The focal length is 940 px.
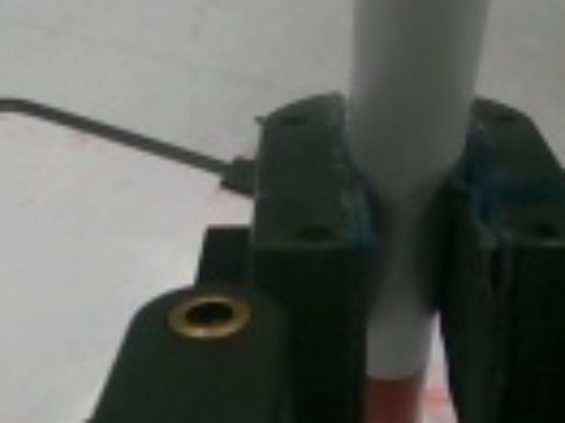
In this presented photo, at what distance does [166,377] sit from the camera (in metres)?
0.069

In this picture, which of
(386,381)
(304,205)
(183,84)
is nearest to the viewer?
(304,205)

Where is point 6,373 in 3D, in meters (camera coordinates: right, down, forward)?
(-0.046, 0.027, 0.159)

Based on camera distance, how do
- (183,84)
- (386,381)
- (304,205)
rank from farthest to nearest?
(183,84)
(386,381)
(304,205)

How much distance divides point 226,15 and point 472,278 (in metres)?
0.152

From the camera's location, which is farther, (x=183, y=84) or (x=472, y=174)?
(x=183, y=84)

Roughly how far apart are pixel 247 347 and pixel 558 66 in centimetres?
15.9

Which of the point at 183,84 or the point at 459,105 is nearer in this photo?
the point at 459,105

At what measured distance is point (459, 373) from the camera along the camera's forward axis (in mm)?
91

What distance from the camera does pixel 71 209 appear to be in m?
0.184

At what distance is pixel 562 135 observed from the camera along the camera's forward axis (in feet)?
0.641

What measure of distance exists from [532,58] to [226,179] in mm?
79

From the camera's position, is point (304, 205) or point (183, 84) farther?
point (183, 84)

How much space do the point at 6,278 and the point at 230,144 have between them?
0.053 m

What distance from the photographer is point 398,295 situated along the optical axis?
10.1 cm

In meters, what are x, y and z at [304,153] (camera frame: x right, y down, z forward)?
(0.002, -0.006, 0.095)

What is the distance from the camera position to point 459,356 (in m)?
0.092

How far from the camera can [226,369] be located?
0.069 metres

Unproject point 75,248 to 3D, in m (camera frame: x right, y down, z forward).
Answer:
(-0.038, 0.007, 0.177)

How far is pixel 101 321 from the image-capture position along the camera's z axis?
165mm

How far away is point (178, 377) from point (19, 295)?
10.8 cm

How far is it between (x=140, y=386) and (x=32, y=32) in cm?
17.2

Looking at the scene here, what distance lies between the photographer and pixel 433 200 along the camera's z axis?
95mm
